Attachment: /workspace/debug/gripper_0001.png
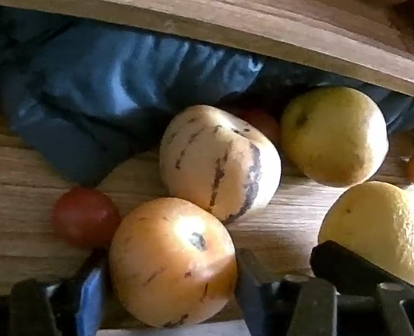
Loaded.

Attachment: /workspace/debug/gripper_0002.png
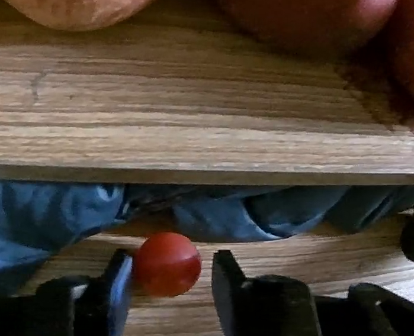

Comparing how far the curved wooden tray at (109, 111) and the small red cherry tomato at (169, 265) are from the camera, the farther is the small red cherry tomato.
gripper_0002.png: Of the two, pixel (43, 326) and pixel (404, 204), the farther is pixel (404, 204).
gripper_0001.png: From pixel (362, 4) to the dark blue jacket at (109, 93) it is 13.6 cm.
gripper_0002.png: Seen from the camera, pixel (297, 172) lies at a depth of 13.2 cm.
